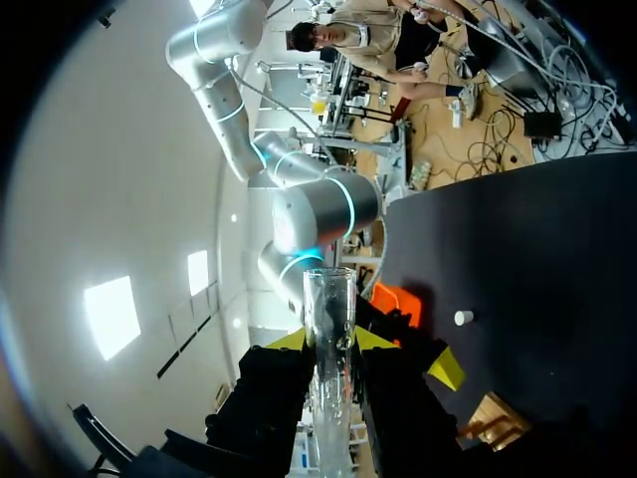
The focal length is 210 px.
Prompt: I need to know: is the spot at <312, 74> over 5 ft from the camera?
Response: yes

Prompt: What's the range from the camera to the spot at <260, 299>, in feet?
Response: approximately 17.2 ft

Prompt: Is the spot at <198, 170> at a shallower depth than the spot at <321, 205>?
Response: no

